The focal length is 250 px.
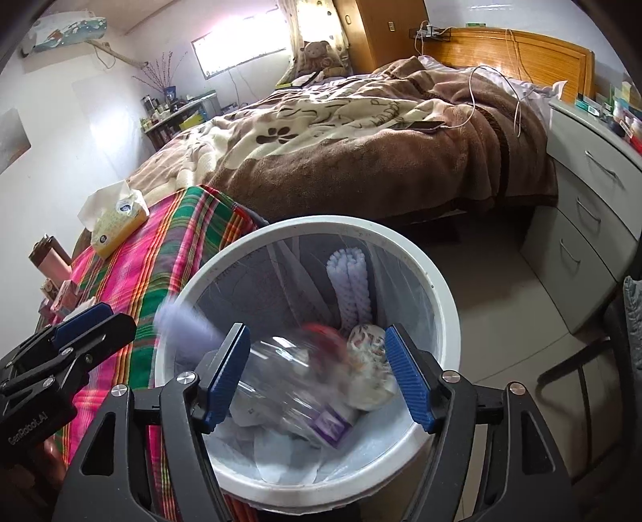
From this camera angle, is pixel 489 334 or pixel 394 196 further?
pixel 489 334

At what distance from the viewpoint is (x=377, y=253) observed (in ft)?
0.705

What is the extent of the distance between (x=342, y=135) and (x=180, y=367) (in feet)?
1.985

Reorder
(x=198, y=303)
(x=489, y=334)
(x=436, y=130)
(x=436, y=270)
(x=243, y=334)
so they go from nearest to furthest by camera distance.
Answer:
(x=243, y=334), (x=436, y=270), (x=198, y=303), (x=436, y=130), (x=489, y=334)

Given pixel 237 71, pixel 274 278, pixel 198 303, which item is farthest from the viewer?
pixel 237 71

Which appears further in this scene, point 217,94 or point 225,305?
point 217,94

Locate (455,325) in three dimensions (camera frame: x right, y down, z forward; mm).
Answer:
(87, 36, 131)

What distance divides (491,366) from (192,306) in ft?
2.278

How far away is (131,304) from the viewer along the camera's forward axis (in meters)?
0.236

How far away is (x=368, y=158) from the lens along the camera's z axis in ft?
1.527

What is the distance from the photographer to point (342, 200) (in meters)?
0.488

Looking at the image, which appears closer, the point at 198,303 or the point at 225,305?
the point at 198,303

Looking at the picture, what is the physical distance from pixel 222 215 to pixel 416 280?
1.268ft

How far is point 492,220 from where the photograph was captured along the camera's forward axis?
0.811 metres

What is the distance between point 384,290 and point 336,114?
0.634 m

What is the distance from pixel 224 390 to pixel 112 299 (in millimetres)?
308

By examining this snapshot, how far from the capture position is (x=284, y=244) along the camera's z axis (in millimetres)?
254

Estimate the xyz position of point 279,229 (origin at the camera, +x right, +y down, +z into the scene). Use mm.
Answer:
(-36, -37, 245)

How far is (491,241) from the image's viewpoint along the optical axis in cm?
75.2

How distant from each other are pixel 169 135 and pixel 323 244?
102.18 inches

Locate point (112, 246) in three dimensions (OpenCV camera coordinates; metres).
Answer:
(-0.379, -0.038, 0.351)

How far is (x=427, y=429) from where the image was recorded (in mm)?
61

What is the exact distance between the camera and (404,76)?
0.888 metres
